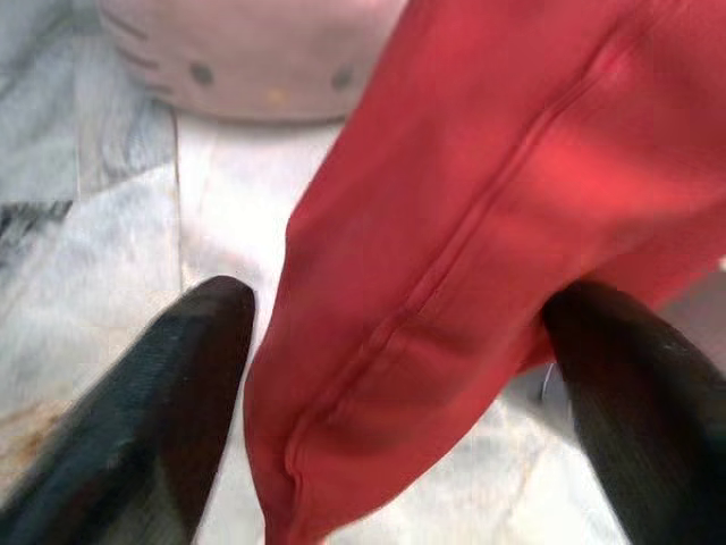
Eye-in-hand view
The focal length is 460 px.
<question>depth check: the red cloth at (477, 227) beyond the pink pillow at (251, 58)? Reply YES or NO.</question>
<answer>NO.</answer>
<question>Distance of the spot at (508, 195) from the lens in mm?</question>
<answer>65 mm.</answer>
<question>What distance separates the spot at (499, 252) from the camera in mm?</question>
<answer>67 mm.</answer>
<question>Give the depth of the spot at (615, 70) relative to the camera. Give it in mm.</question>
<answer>63 mm.</answer>
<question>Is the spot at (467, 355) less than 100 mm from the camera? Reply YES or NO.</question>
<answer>YES.</answer>
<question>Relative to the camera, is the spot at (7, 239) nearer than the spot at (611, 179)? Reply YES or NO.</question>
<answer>NO.</answer>
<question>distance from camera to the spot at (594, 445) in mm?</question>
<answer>76 mm.</answer>
